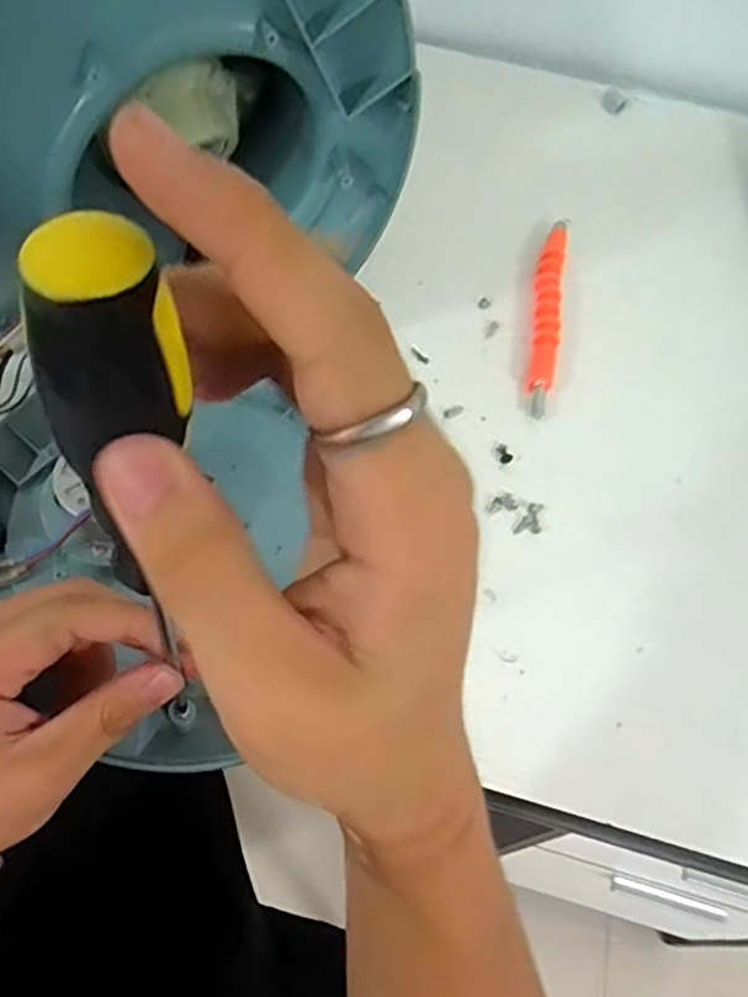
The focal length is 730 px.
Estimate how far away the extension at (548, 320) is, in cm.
47.1
